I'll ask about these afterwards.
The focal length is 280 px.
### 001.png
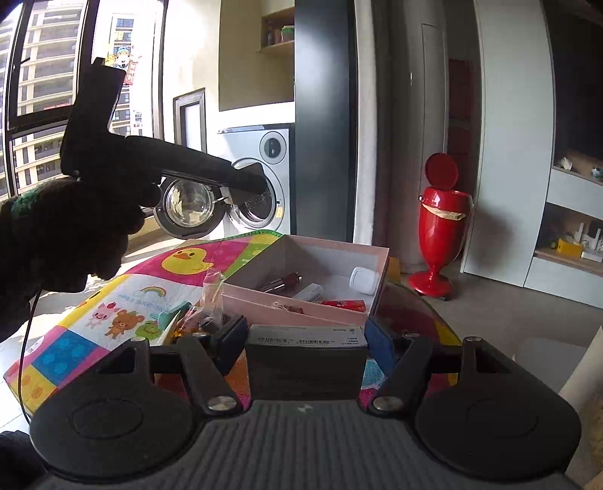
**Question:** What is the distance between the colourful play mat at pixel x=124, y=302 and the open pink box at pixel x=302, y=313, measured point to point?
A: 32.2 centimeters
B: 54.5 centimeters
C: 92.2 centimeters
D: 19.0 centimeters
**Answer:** A

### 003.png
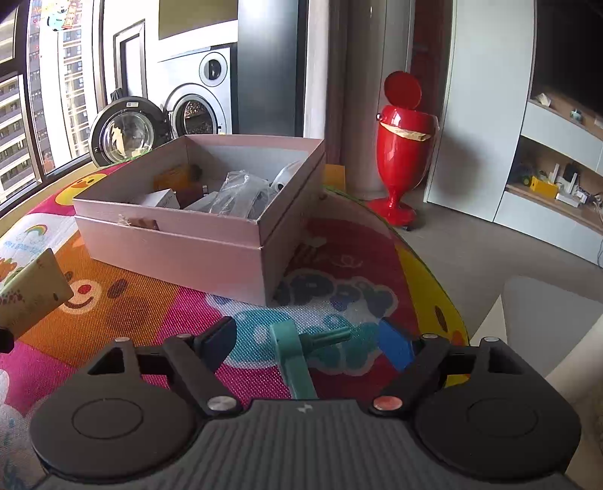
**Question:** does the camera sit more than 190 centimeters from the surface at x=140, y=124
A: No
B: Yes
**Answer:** A

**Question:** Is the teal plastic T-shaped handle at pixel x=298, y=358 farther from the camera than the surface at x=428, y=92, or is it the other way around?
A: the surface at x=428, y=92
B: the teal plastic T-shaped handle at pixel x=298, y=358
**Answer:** A

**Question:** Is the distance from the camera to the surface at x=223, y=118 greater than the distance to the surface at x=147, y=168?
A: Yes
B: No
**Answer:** A

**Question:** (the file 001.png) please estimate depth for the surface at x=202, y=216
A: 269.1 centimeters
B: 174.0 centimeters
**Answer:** B

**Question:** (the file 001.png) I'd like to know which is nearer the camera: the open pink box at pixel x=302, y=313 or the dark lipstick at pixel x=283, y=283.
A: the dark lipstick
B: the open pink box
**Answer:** B

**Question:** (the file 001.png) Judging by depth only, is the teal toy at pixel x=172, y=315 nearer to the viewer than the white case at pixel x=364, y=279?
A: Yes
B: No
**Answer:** A

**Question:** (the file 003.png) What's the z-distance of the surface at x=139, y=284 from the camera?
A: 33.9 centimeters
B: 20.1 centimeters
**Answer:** B

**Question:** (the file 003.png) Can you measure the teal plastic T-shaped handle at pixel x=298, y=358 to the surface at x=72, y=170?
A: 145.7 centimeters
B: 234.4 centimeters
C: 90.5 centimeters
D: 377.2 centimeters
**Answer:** B

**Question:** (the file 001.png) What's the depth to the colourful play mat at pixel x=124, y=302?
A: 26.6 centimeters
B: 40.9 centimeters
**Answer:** B

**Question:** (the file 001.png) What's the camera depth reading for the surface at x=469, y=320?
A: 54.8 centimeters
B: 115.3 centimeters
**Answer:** B

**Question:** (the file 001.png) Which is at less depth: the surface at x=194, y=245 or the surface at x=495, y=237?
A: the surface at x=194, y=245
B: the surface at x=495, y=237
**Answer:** A

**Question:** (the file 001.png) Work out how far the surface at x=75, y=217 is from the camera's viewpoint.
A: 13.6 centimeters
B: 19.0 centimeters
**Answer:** A

